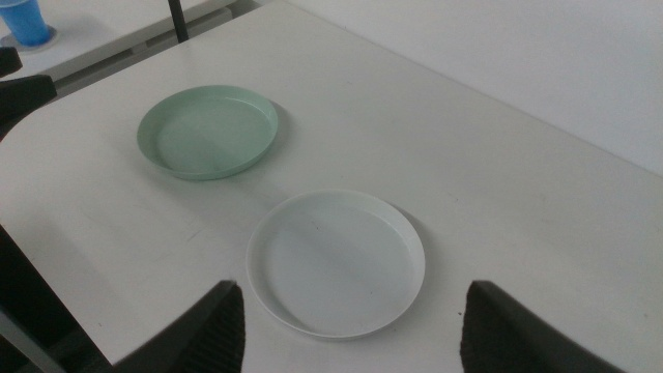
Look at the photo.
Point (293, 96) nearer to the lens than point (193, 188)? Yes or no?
no

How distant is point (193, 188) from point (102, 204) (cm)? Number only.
10.7

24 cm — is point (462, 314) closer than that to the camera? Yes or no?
no

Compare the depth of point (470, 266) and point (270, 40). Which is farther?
point (270, 40)

